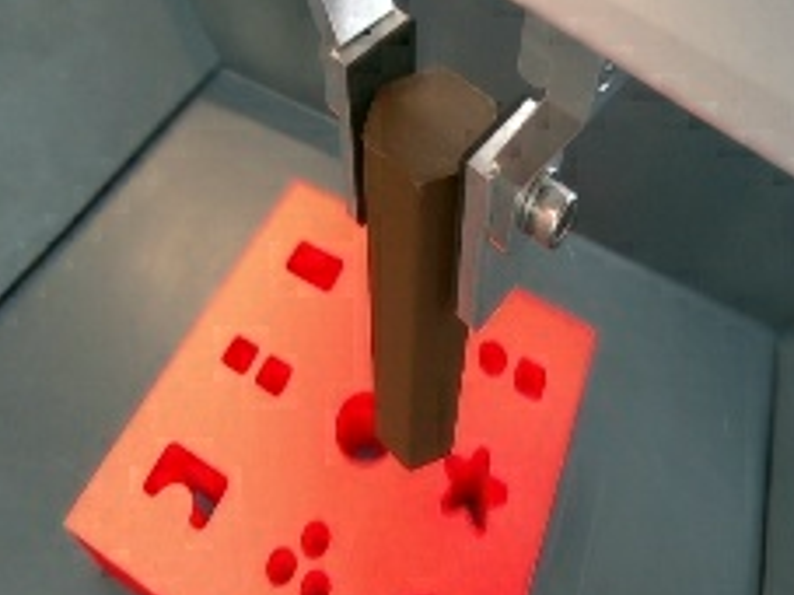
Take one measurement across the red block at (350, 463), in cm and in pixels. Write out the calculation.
Physical size ≈ 22.7 cm
Edge pixels: (182, 351), (531, 584)
Size in pixels = √((531 − 182)² + (584 − 351)²) = 420 px
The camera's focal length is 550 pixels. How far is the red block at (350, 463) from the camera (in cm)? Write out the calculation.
Depth = focal length × physical size / size in pixels = 550 × 22.7 / 420 = 29.7 cm
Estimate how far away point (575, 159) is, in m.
0.430
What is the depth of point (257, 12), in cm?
48.9
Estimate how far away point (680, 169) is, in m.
0.399
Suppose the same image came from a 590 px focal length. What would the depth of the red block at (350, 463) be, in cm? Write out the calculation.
Depth = focal length × physical size / size in pixels = 590 × 22.7 / 420 = 31.9 cm
